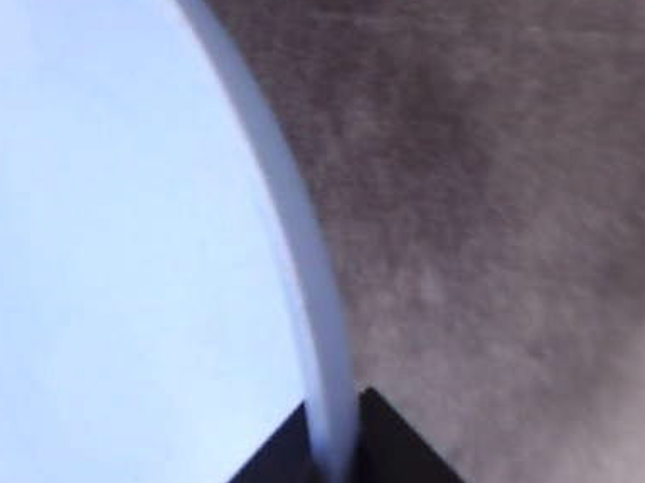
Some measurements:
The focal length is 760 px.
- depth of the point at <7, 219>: 19 centimetres
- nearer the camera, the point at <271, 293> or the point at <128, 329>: the point at <271, 293>
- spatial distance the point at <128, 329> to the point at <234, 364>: 4 centimetres
